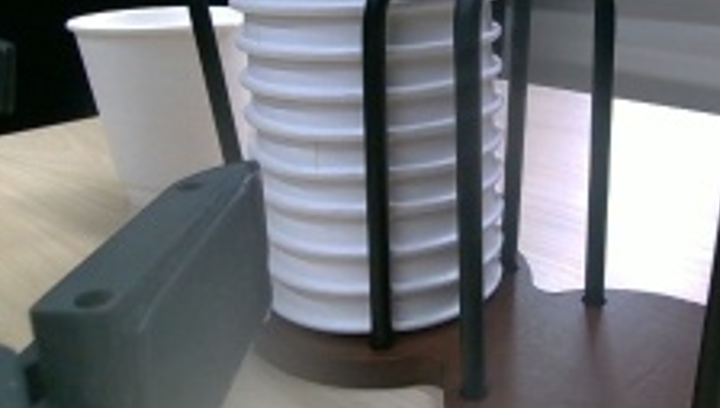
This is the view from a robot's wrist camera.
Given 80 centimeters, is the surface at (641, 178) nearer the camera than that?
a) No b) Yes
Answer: b
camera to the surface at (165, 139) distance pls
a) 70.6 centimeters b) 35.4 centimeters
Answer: b
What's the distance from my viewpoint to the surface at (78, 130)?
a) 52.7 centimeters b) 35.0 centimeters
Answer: a
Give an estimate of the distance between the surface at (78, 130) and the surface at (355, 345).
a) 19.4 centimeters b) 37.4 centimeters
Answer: b
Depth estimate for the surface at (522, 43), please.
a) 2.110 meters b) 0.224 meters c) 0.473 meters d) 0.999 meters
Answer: b
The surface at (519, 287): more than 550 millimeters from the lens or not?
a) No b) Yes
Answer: a
